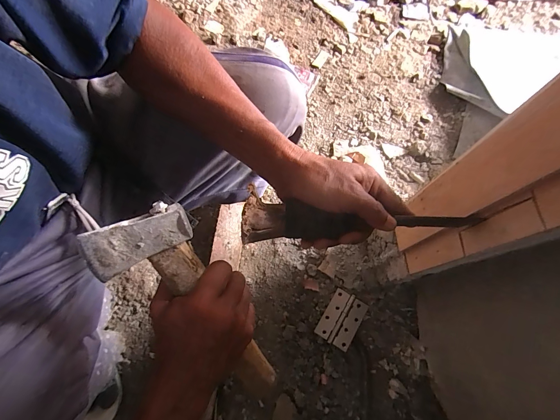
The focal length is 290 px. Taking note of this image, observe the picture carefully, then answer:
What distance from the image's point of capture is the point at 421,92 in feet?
2.79

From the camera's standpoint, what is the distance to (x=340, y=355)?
556 mm

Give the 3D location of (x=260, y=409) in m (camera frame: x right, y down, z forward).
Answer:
(-0.036, 0.368, 0.529)

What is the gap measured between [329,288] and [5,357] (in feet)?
1.60

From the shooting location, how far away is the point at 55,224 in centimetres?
31.1

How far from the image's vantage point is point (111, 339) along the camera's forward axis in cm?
47.2

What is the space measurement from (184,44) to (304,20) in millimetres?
857

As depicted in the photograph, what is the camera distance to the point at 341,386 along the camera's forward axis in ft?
1.77

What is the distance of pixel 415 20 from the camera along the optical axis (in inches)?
38.59

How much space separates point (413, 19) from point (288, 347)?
3.628 feet

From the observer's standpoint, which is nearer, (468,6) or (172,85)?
(172,85)

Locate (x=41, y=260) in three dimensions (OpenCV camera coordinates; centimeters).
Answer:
(-25.0, 5.3, 30.1)

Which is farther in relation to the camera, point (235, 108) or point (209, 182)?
point (209, 182)

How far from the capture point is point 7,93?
0.636ft

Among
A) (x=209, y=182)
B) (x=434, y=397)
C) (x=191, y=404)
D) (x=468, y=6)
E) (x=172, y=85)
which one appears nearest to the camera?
(x=191, y=404)

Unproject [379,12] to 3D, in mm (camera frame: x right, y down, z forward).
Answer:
(344, -683, 992)

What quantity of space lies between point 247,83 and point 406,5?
99.5cm

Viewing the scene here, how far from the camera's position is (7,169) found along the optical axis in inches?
8.55

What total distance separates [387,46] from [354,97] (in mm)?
265

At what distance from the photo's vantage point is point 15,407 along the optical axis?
225mm

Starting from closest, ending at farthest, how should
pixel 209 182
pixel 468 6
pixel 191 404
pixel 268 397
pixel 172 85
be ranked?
pixel 191 404, pixel 172 85, pixel 209 182, pixel 268 397, pixel 468 6

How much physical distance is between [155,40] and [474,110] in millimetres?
844
